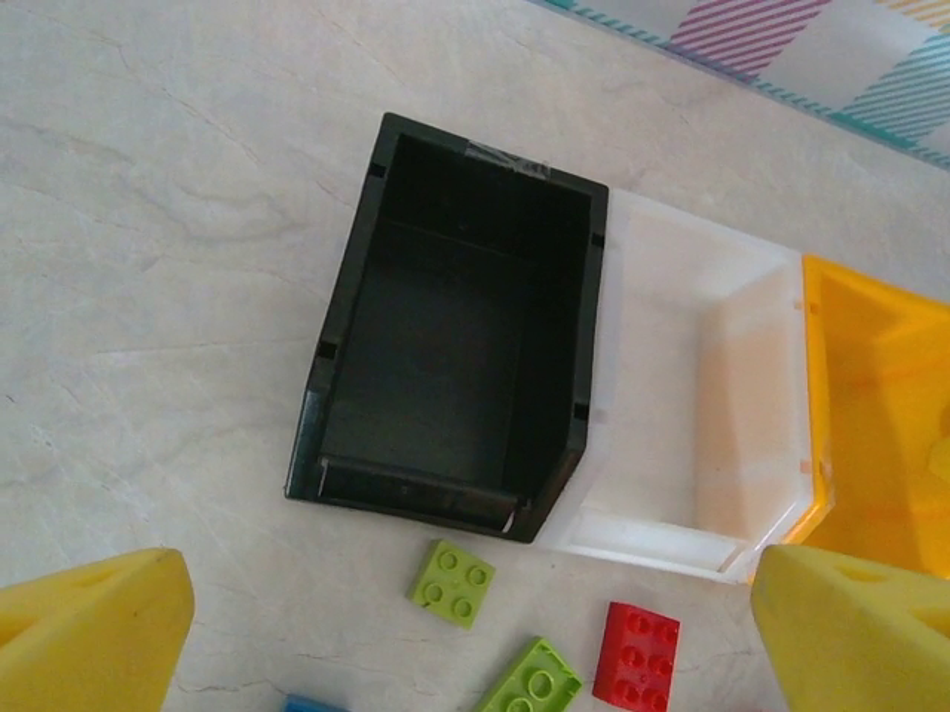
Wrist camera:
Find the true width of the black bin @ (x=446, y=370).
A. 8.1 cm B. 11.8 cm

B

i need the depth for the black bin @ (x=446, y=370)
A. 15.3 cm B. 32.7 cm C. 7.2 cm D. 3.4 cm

B

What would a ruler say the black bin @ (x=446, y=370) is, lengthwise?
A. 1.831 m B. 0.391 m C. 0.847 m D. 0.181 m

D

